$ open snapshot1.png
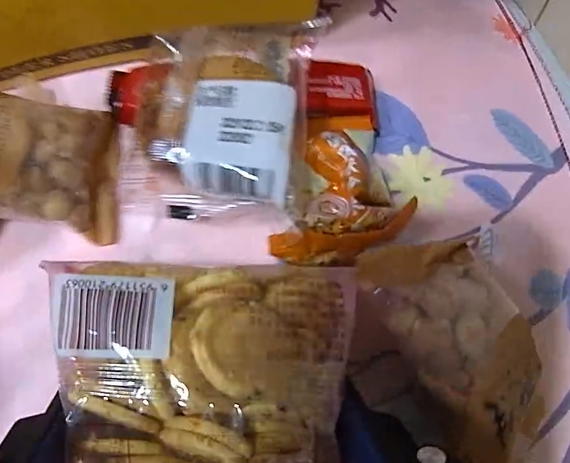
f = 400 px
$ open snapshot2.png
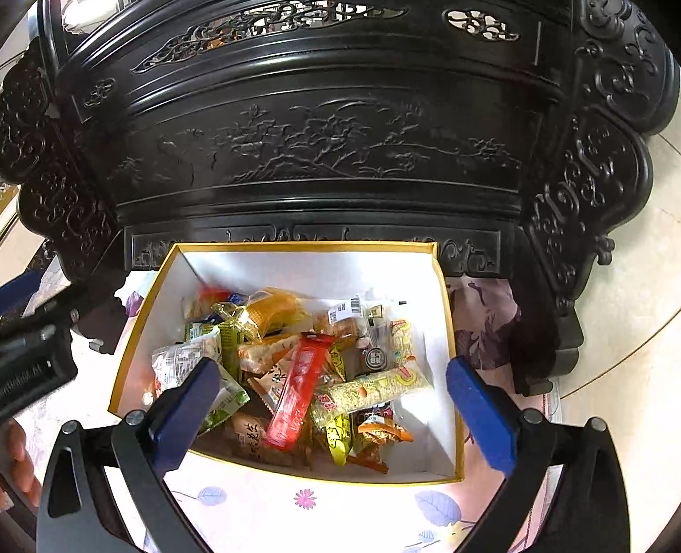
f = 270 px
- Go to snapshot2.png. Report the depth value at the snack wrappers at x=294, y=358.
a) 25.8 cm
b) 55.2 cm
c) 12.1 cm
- a) 25.8 cm
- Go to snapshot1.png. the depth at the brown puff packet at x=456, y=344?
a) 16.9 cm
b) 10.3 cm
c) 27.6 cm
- b) 10.3 cm
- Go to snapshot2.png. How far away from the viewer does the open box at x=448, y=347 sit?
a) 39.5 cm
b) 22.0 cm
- b) 22.0 cm
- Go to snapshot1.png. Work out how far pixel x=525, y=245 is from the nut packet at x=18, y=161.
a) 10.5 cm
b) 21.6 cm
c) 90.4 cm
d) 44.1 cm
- b) 21.6 cm
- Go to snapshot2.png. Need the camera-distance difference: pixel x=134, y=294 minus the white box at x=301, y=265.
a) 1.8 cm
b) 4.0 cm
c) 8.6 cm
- c) 8.6 cm
